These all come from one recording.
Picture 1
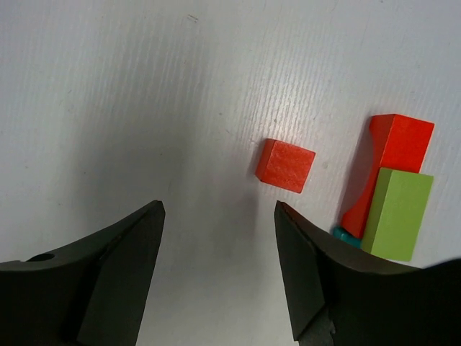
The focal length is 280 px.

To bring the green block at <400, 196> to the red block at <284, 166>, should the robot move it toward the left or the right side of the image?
Left
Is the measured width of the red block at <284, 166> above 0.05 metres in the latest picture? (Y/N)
N
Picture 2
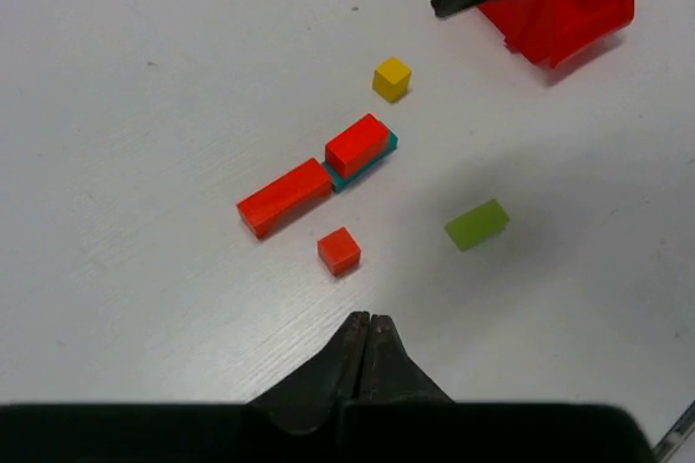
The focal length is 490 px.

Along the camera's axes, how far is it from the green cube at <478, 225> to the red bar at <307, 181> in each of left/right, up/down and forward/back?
Left 0.143 metres, then up 0.033 metres, then back 0.025 metres
